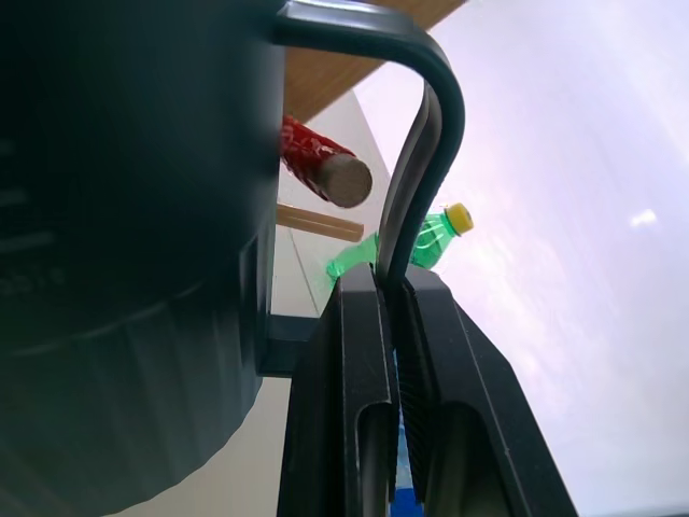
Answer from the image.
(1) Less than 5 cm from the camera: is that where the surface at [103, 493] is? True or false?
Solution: False
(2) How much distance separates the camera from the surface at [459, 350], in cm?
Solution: Approx. 6.5 cm
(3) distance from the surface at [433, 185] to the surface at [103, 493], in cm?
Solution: Approx. 10.2 cm
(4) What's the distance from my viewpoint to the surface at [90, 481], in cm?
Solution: Approx. 9.4 cm
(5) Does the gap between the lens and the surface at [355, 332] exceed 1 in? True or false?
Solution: True
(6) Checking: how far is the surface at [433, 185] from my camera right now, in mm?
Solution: Approx. 68 mm
